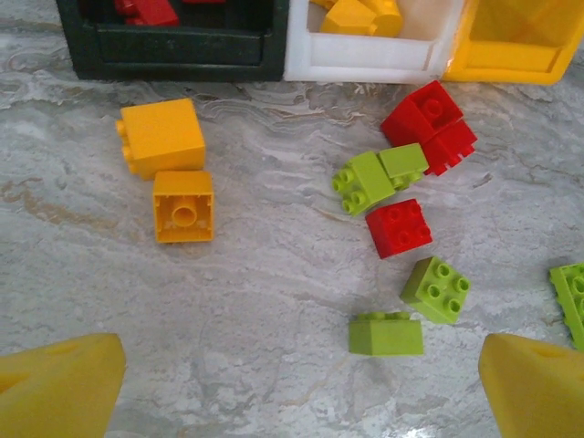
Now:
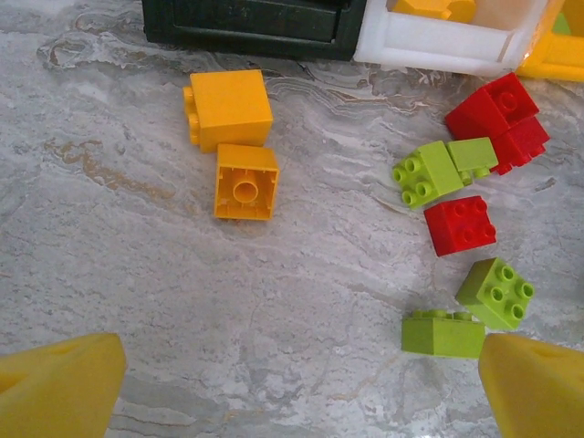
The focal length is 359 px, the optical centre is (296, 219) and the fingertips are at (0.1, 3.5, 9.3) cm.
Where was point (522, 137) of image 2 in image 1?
[450, 140]
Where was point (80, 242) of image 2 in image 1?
[25, 278]
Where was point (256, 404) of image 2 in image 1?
[210, 418]
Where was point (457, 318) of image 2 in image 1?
[395, 318]
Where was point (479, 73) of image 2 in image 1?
[408, 81]
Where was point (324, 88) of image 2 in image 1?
[261, 107]
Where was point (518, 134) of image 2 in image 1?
[446, 138]
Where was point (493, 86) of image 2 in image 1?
[417, 94]
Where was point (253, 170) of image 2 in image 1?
[188, 195]
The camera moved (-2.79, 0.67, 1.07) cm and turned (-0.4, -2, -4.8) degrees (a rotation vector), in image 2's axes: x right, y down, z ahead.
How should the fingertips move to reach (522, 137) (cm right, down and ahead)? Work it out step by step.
In image 1: (450, 140)
Lens distortion: small
With the camera's turn undone = (450, 140) rotated by (0.4, 2, 4.8) degrees = (472, 150)
Disparity in x = 472 - 522 = -50 px
Pixels from centre = 472 - 296 = 176 px
Depth = (focal length × move right - pixels from centre × move ahead) / disparity = (359 × (-2.79) - 176 × 1.07) / (-50) = (-1001.61 - 188.32) / (-50) = -1189.93 / (-50) = 23.8 cm
Right of the camera ≈ 15.2 cm
Down from the camera ≈ -5.5 cm
From the fingertips = (right, down, depth) - fingertips = (15.2, -5.5, 23.8) - (0.1, 3.5, 9.3) = (15.1, -9.0, 14.5) cm
Between the fingers? no
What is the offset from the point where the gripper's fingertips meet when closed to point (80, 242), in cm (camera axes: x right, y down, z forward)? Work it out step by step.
In image 1: (25, 278)
Lens distortion: small
With the camera's turn undone = (25, 278) rotated by (0.4, 2, 4.8) degrees = (41, 252)
Disparity in x = 41 - 80 = -39 px
Pixels from centre = 41 - 296 = -255 px
Depth = (focal length × move right - pixels from centre × move ahead) / disparity = (359 × (-2.79) - (-255) × 1.07) / (-39) = (-1001.61 - (-272.85)) / (-39) = -728.76 / (-39) = 18.7 cm
Right of the camera = (x - centre x) × depth / focal length = (80 - 296) × 18.7 / 359 = -11.3 cm
Down from the camera = (y - centre y) × depth / focal length = (242 - 219) × 18.7 / 359 = 1.2 cm
From the fingertips = (right, down, depth) - fingertips = (-11.3, 1.2, 18.7) - (0.1, 3.5, 9.3) = (-11.4, -2.3, 9.4) cm
Between the fingers? no
